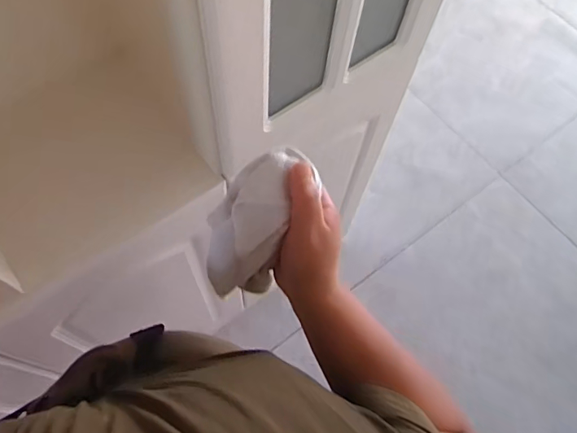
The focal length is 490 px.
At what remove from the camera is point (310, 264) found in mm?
418

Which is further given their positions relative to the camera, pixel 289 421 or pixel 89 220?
pixel 89 220

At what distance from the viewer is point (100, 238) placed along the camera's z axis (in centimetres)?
81.8

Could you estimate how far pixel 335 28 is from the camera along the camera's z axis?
601mm

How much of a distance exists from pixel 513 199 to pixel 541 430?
673mm

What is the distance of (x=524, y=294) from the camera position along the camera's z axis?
4.576 feet

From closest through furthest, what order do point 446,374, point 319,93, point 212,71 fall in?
1. point 212,71
2. point 319,93
3. point 446,374

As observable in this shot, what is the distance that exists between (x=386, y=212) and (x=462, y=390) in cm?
58.9

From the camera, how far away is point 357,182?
111.0 cm

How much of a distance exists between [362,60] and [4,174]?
59.3cm

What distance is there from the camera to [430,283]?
4.963 ft

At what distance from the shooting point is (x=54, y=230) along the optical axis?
0.80 metres

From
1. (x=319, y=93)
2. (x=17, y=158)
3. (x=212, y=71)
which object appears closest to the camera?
(x=212, y=71)

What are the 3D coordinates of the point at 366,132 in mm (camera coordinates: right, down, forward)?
(148, -160, 928)

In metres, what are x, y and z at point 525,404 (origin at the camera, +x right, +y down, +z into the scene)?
(0.673, 0.534, 1.406)

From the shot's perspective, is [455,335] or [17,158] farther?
[455,335]

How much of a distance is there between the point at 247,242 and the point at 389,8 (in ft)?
1.40

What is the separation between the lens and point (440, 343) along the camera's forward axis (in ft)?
4.97

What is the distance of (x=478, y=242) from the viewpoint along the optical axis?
1.53m

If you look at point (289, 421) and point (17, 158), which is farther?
point (17, 158)

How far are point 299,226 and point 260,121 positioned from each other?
0.26 m

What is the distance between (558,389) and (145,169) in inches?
48.37

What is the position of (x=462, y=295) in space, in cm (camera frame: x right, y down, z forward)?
(52.3, 23.6, 147.8)
